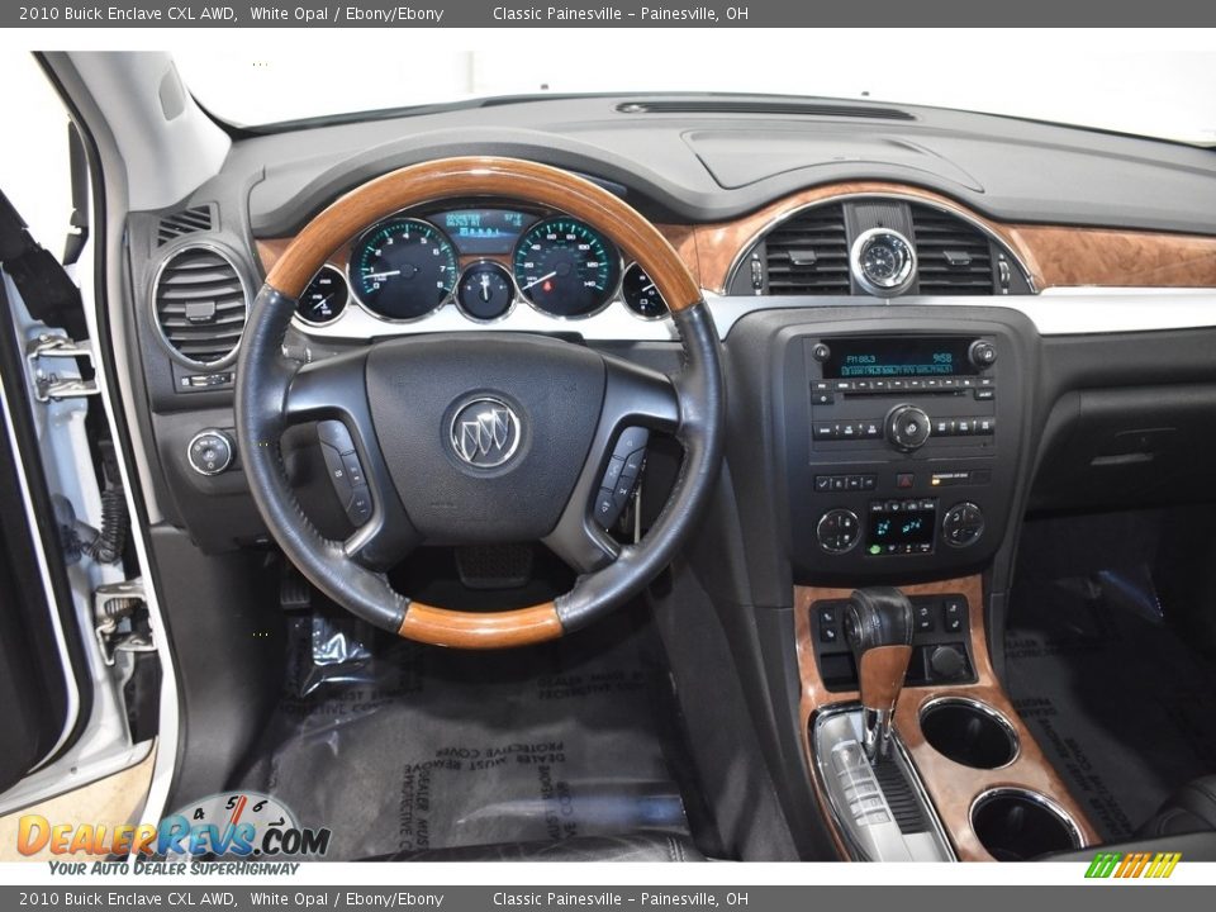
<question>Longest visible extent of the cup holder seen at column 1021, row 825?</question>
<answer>0.094 m</answer>
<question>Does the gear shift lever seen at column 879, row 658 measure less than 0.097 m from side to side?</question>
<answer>yes</answer>
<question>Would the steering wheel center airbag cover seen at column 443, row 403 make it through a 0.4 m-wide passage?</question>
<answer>yes</answer>
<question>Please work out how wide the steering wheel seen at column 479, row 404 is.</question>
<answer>0.378 m</answer>
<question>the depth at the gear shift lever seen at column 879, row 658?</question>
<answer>0.983 m</answer>
